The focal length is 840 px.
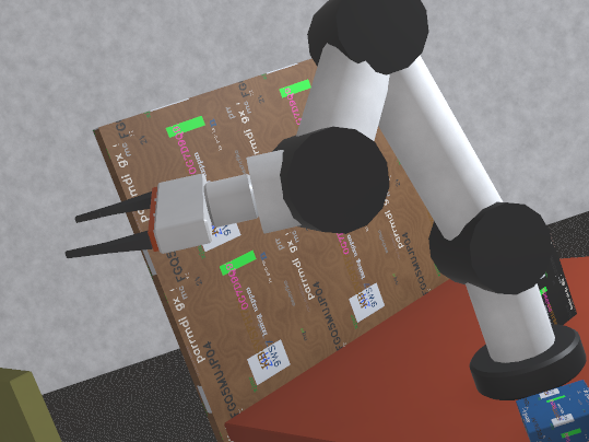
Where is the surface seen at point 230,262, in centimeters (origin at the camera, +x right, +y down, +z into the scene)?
(-9.5, 6.0, 124.8)

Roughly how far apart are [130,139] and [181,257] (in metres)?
0.180

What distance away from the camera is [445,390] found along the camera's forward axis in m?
1.032

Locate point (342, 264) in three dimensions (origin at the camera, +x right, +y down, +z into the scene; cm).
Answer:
(7.9, 7.1, 137.0)

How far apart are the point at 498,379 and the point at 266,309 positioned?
44.3 cm

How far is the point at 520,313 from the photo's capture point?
3.053 ft

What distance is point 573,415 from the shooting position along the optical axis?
789 millimetres

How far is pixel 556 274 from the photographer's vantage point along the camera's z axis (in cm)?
109.3

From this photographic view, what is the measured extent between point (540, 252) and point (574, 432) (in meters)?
0.212

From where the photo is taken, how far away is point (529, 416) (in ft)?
2.693

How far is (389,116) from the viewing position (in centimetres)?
89.8

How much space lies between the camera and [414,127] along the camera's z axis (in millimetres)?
892

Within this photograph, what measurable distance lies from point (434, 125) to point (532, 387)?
1.020 feet

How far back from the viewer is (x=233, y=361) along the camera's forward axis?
123.5 centimetres

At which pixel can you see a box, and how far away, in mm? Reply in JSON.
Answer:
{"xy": [561, 418], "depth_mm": 792}
